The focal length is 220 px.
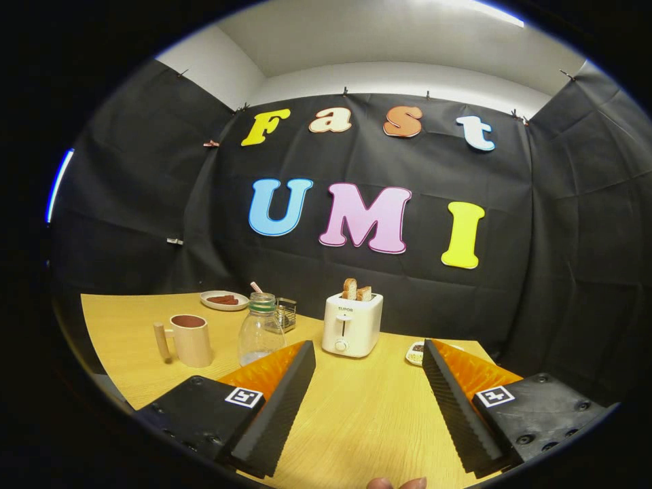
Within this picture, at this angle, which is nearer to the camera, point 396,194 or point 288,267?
point 396,194

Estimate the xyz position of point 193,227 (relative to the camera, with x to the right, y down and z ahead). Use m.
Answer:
(-0.832, -0.128, 1.200)

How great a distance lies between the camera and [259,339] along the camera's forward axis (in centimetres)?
22.1

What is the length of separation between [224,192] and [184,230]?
0.394 meters

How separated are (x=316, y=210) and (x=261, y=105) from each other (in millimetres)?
1117

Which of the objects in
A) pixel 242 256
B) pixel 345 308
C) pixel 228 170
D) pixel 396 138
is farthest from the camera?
pixel 228 170

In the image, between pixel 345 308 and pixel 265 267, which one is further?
pixel 265 267

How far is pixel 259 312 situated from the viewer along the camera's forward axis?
0.759 ft

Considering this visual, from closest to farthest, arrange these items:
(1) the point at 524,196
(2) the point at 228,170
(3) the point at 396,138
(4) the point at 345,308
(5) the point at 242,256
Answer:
(4) the point at 345,308 < (1) the point at 524,196 < (3) the point at 396,138 < (5) the point at 242,256 < (2) the point at 228,170

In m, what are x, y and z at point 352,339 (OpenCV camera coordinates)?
(0.055, 0.258, 0.480)

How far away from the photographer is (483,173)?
2.397ft

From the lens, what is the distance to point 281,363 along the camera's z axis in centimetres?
10.9

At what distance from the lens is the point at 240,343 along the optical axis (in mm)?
232

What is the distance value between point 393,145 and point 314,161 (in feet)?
1.241

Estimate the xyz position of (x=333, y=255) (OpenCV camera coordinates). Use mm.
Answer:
(30, 48, 887)

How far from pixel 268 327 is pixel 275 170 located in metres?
1.005

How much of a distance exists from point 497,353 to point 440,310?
15.09 inches

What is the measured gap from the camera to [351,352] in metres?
0.476

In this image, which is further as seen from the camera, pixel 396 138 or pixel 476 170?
pixel 396 138

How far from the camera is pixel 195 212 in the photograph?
121.0cm

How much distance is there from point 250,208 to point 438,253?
2.927 ft

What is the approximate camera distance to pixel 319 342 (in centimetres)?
56.9

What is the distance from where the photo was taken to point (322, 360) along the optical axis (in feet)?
1.485
